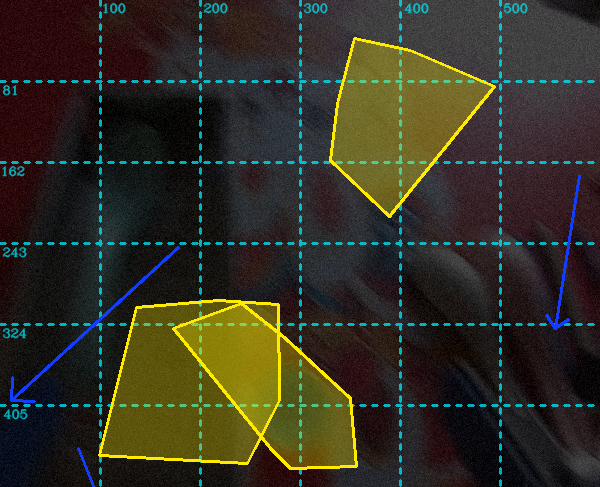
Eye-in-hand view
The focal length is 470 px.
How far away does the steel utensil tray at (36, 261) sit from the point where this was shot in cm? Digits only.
17.7

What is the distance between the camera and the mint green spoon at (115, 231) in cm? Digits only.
21.8

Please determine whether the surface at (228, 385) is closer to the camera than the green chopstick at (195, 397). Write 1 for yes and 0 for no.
1

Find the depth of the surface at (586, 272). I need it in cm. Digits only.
28.0

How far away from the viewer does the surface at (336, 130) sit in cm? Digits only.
30.5

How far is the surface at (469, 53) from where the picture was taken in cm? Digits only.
40.0

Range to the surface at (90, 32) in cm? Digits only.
32.7

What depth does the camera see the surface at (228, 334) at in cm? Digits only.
17.6

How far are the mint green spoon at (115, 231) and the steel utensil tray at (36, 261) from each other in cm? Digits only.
4.8

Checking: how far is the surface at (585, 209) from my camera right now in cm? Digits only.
31.4

